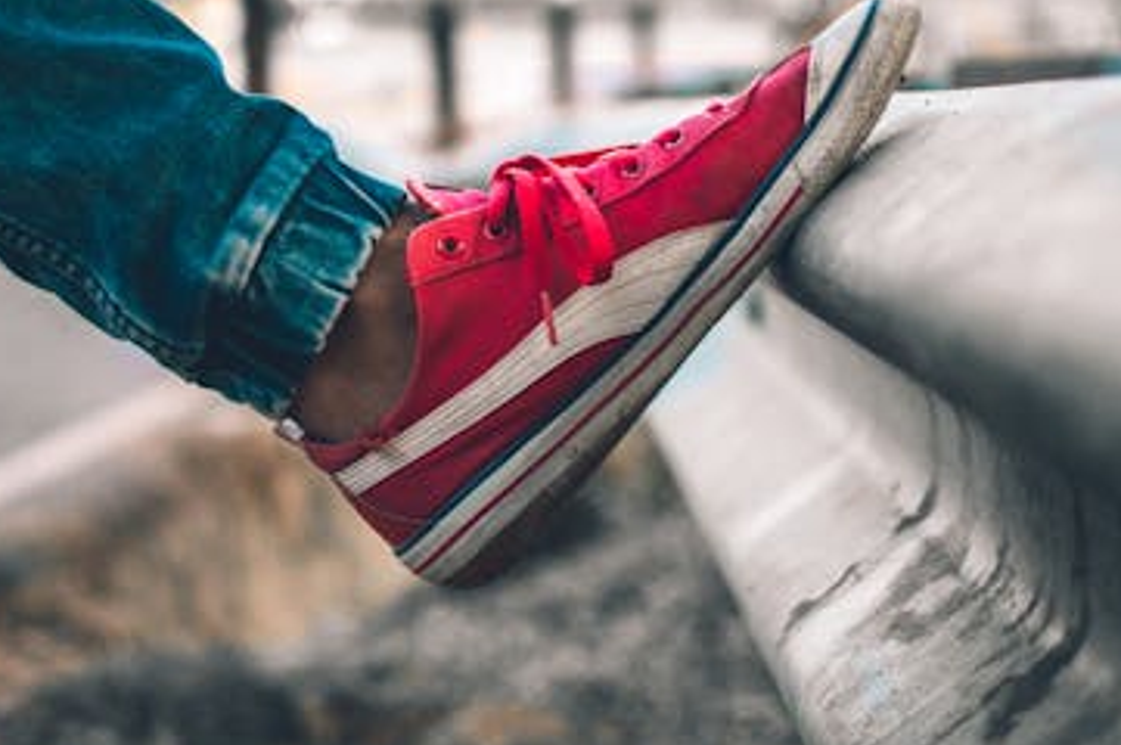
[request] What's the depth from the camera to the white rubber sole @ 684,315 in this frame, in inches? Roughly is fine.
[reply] 35 inches
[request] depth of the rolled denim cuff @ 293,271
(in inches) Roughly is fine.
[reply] 34 inches
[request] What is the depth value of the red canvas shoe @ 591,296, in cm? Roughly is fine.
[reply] 88 centimeters
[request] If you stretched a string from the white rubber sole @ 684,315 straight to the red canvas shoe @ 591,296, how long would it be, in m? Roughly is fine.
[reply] 0.04 meters
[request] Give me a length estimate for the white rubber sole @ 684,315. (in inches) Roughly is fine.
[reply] 11 inches
